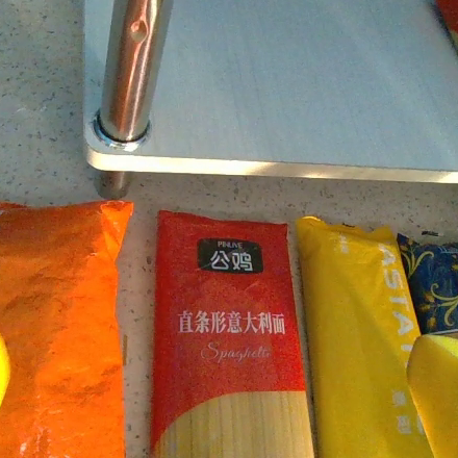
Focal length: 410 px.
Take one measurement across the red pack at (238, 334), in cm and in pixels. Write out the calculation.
Actual span ≈ 8.1 cm
Opposite edges: (155, 334), (298, 335)
Apparent span = √((298 − 155)² + (335 − 334)²) = 143 px
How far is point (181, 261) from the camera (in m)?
0.234
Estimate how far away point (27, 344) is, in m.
0.176
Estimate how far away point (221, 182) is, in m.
0.297
